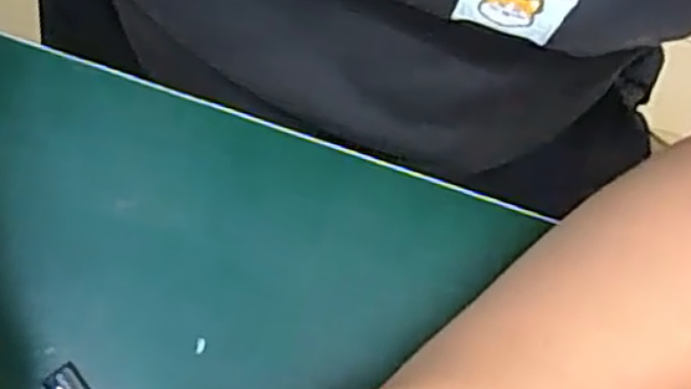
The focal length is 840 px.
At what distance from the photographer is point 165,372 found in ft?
1.13

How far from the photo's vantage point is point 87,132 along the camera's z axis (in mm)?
367

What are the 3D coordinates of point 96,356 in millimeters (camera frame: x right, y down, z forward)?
(-105, 68, 341)

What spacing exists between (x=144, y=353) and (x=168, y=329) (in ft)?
0.04

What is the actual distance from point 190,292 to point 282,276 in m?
0.04

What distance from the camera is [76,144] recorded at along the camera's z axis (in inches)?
14.32

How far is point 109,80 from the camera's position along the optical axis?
37.6 cm

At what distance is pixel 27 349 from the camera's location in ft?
1.10

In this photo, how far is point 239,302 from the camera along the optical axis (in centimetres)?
35.7

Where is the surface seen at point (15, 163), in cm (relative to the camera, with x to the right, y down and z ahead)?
(-14.5, -1.4, 35.2)

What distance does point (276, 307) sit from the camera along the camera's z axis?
0.36 metres

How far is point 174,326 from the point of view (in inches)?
13.76

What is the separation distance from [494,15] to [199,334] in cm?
17.3

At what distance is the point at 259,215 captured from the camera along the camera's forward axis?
36.8cm

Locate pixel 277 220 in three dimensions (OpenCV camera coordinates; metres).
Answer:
(-0.031, 0.012, 0.370)
